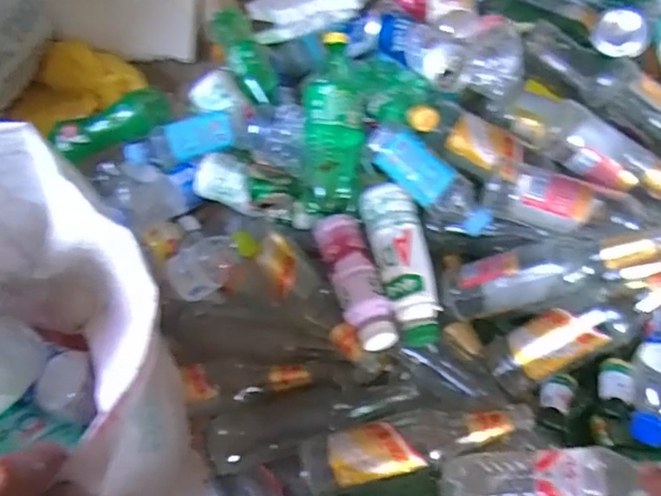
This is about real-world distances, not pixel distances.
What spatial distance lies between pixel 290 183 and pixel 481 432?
384mm

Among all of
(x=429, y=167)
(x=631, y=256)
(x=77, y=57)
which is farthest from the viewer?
(x=77, y=57)

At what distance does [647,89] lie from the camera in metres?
0.729

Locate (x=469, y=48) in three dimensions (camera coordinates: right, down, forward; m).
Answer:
(0.177, -0.255, 0.778)

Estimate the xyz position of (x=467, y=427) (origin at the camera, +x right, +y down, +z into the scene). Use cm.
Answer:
(15.1, 19.9, 67.6)

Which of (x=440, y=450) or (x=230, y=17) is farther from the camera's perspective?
(x=230, y=17)

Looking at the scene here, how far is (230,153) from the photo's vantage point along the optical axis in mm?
859

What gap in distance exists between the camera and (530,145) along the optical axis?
0.751 metres

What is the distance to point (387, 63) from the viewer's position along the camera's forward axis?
0.926 m

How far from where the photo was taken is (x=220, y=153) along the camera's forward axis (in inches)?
33.81

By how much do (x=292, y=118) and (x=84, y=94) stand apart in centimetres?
39.9

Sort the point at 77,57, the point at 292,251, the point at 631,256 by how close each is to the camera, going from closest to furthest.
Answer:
the point at 631,256
the point at 292,251
the point at 77,57

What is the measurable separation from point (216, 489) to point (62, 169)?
1.505 feet

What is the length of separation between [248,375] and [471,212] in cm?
33.9

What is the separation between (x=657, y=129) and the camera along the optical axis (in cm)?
72.7

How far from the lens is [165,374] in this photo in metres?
0.652

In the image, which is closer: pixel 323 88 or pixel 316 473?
pixel 316 473

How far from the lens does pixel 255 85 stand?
0.947 meters

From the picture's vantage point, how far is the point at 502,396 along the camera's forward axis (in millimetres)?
726

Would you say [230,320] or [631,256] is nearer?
[631,256]

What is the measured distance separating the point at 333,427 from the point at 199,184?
0.368 m

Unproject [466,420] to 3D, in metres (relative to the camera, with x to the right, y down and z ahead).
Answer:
(0.151, 0.192, 0.681)

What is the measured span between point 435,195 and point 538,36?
1.061 ft
